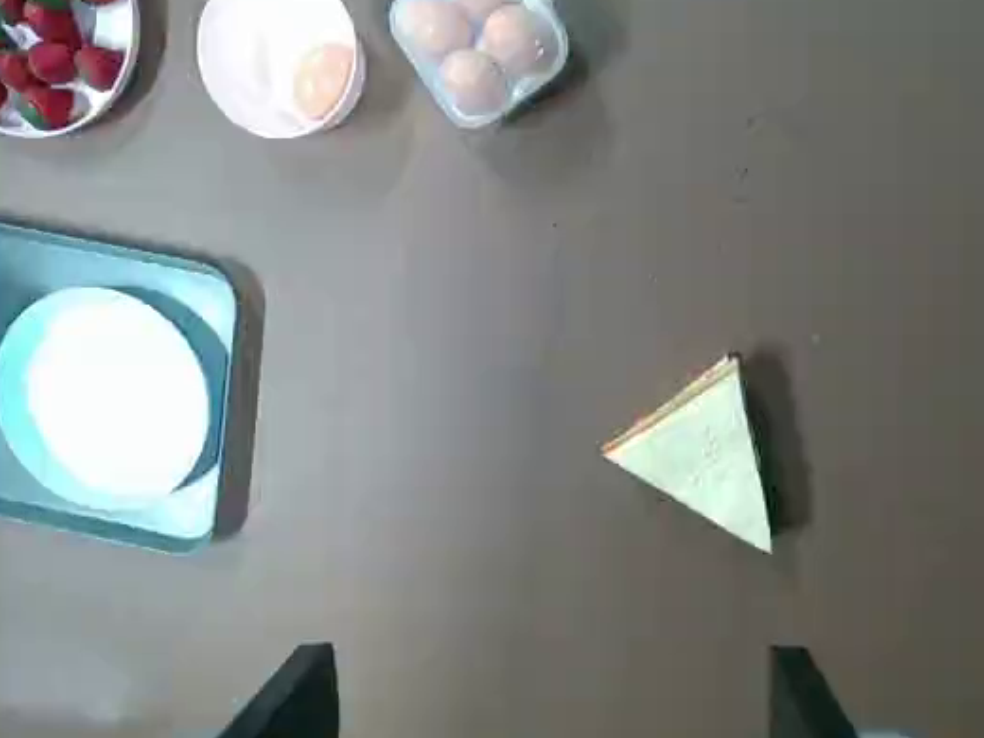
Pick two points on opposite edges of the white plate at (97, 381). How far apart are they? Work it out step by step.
Actual size ≈ 18.5 cm
Edge pixels: (100, 288), (100, 508)
Apparent size = 508 − 288 = 220 px
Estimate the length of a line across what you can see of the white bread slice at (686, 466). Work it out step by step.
Actual size ≈ 9.0 cm
Edge pixels: (634, 476), (755, 453)
Apparent size = √((755 − 634)² + (476 − 453)²) = 123 px
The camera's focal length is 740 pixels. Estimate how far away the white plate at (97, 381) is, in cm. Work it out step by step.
Depth = focal length × actual size ÷ apparent size = 740 × 18.5 ÷ 220 = 62.2 cm
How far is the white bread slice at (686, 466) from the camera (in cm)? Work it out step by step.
Depth = focal length × actual size ÷ apparent size = 740 × 9.0 ÷ 123 = 54.1 cm
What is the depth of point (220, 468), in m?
0.61
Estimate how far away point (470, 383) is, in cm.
59.1
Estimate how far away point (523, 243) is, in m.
0.57
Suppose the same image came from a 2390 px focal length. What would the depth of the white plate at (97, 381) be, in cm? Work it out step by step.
Depth = focal length × actual size ÷ apparent size = 2390 × 18.5 ÷ 220 = 201.0 cm
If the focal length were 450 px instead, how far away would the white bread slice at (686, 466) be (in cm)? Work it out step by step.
Depth = focal length × actual size ÷ apparent size = 450 × 9.0 ÷ 123 = 32.9 cm
